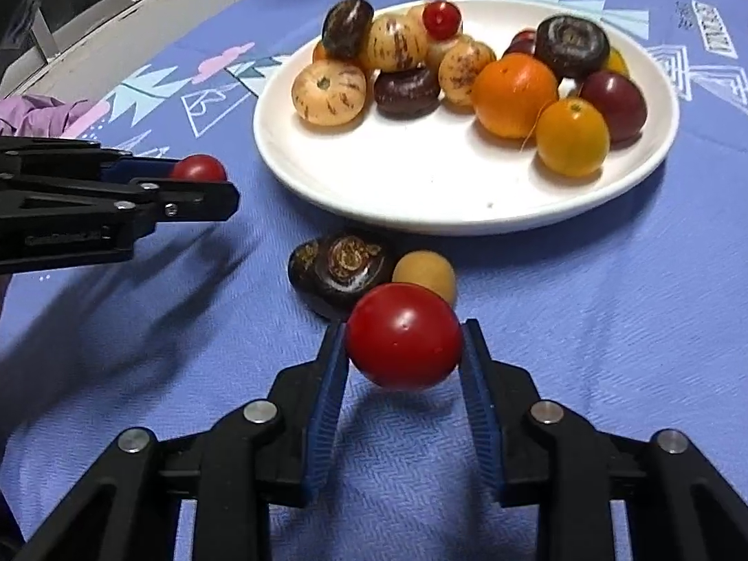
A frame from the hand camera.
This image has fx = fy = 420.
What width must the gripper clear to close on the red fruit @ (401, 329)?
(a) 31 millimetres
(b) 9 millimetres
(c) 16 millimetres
a
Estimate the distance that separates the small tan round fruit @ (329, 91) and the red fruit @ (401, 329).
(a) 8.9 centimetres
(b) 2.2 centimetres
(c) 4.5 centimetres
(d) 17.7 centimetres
d
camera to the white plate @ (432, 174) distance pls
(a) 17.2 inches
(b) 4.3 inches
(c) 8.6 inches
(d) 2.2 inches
c
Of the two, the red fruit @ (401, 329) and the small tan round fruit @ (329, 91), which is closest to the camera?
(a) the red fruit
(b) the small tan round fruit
a
